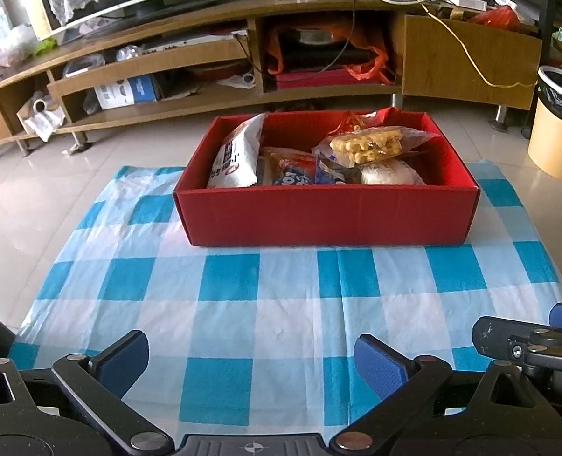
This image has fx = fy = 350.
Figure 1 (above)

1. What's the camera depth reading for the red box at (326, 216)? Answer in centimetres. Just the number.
31.1
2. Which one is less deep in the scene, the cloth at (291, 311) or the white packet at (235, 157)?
cloth
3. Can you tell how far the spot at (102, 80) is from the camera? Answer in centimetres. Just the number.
90.8
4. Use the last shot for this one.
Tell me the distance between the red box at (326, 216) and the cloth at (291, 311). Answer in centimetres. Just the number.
8.9
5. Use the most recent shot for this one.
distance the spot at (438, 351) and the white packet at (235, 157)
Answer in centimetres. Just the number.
27.0
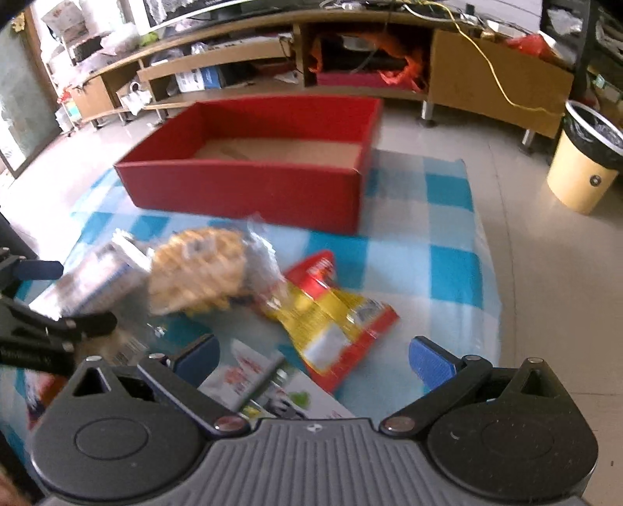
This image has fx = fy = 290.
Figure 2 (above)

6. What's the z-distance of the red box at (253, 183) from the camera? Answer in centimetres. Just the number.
23.7
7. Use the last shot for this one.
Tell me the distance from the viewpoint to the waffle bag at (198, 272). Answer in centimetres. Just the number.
20.0
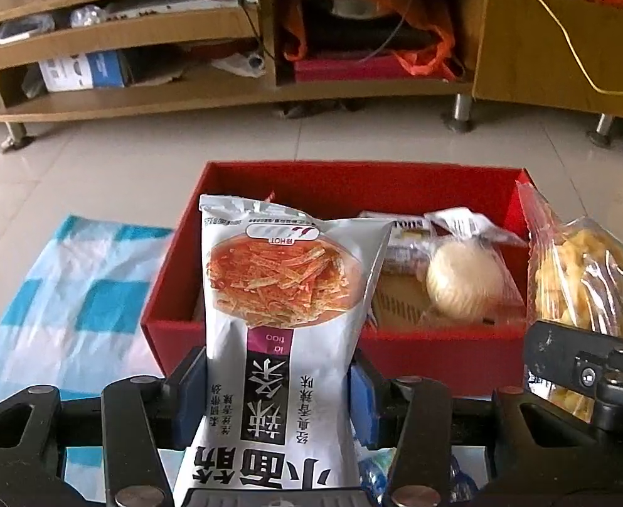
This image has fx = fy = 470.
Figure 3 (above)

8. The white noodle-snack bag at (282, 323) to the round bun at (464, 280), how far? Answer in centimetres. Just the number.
21.4
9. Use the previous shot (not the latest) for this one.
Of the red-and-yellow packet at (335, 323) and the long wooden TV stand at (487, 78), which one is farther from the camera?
long wooden TV stand
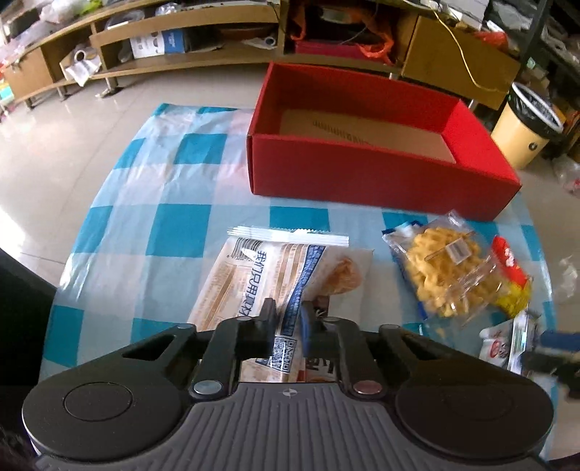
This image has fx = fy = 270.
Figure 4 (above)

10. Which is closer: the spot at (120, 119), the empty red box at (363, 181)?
empty red box at (363, 181)
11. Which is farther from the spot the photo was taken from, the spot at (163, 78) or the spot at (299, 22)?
spot at (163, 78)
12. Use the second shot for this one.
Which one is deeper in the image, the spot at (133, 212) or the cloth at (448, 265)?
spot at (133, 212)
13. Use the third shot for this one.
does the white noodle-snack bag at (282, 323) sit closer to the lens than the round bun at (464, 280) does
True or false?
true
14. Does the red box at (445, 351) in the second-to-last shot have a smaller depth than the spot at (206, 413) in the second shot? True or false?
false
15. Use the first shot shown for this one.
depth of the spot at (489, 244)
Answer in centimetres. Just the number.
32.2
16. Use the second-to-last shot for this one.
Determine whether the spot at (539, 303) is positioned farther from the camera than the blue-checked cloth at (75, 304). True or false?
false
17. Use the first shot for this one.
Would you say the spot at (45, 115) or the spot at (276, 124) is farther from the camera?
spot at (45, 115)
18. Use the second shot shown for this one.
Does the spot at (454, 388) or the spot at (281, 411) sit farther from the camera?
spot at (281, 411)
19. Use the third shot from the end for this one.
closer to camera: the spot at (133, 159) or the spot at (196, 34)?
spot at (133, 159)
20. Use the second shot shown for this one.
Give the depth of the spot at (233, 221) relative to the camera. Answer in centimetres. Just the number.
28.2
